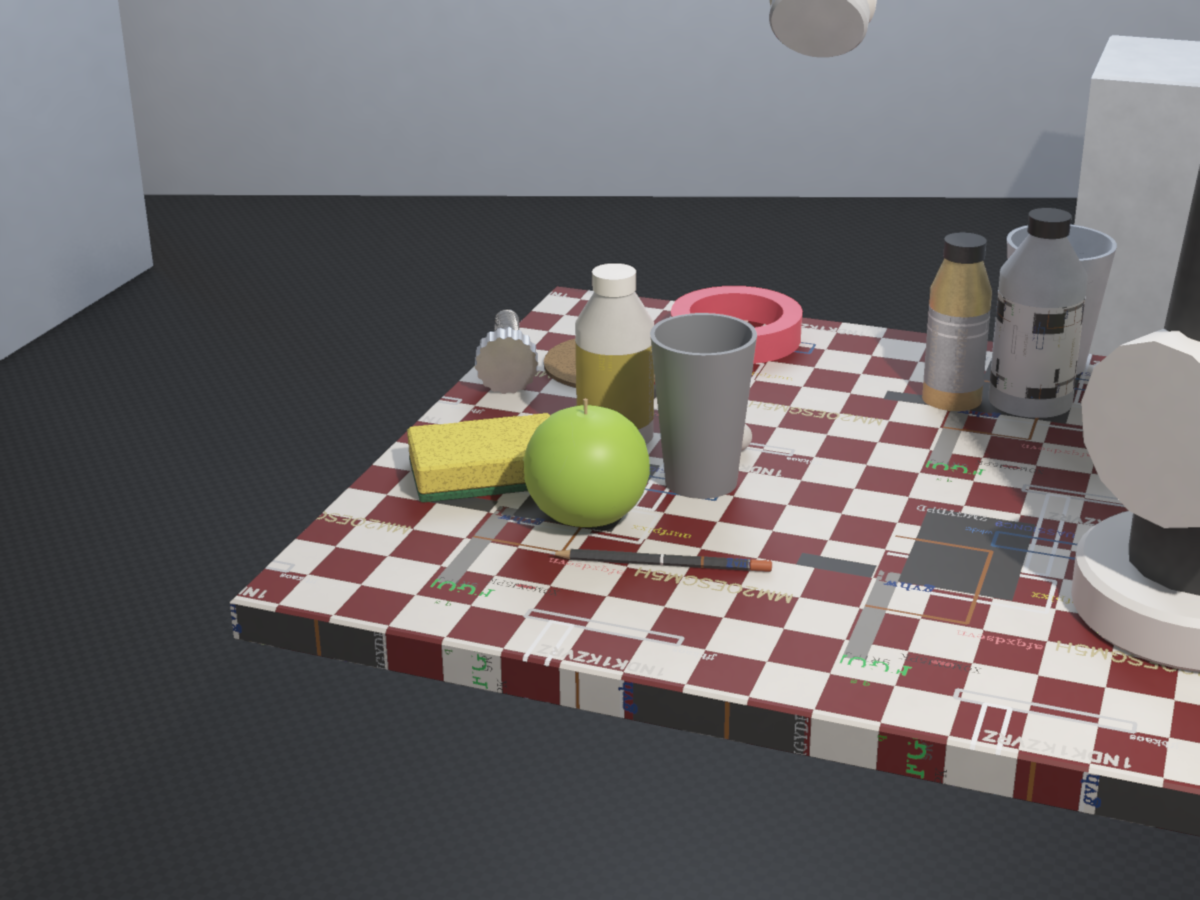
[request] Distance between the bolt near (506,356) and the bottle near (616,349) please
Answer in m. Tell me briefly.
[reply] It comes to 0.14 meters.
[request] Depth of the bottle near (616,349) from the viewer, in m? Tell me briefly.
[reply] Depth: 1.24 meters.
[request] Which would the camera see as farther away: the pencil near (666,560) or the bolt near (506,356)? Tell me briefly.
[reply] It's the bolt.
